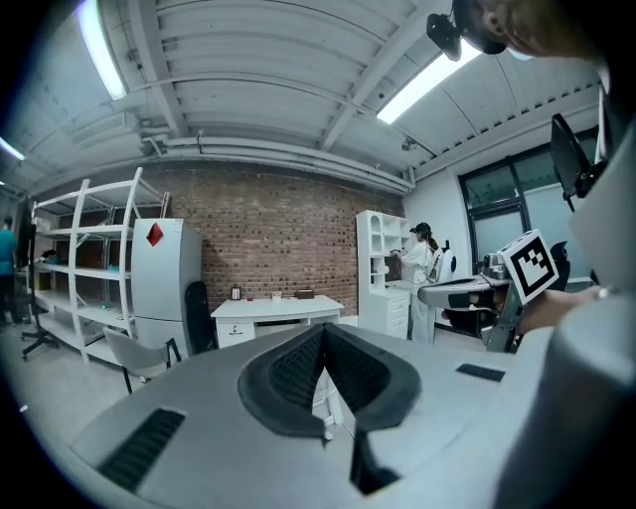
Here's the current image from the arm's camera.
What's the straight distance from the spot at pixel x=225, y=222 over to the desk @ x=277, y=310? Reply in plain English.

A string stretched from the spot at pixel x=225, y=222 to the desk @ x=277, y=310 would measure 1.21 meters.

